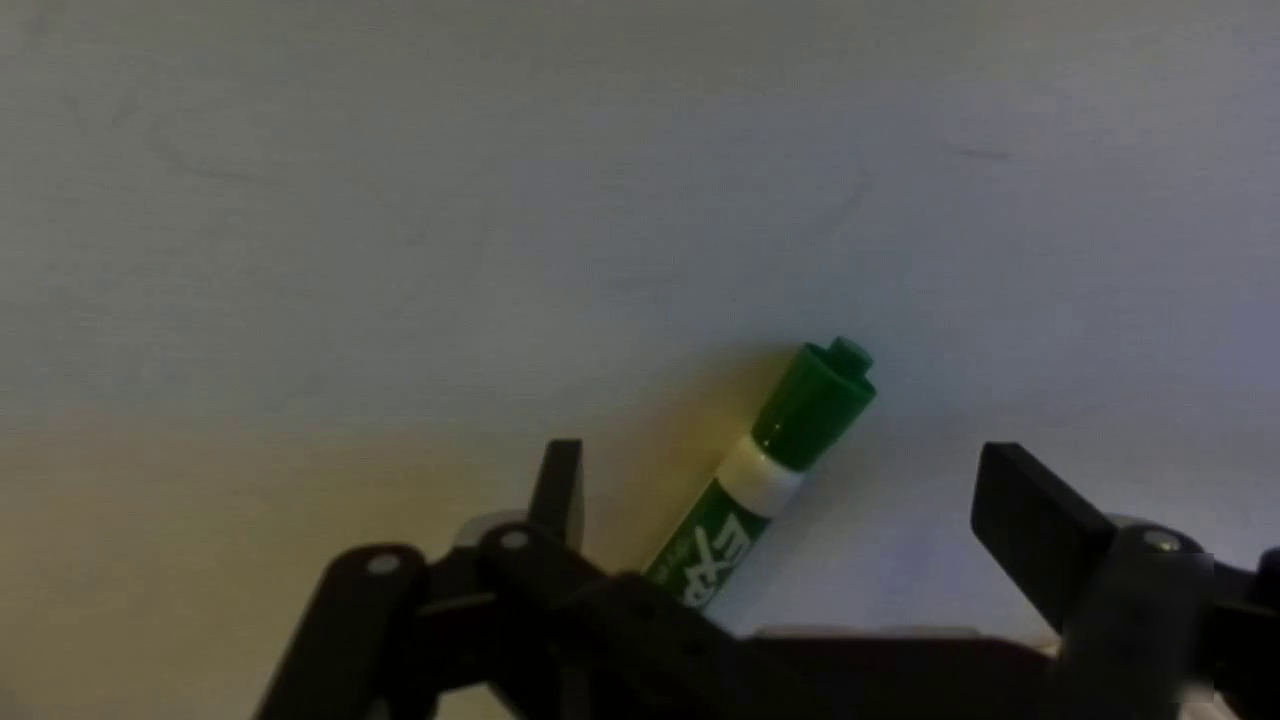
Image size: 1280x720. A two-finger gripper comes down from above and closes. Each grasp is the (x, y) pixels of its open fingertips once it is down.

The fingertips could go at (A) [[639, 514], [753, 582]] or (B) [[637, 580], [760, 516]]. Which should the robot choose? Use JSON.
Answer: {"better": "A", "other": "finger_hits_object"}

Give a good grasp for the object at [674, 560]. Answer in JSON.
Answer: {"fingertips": [[688, 428], [829, 502]]}

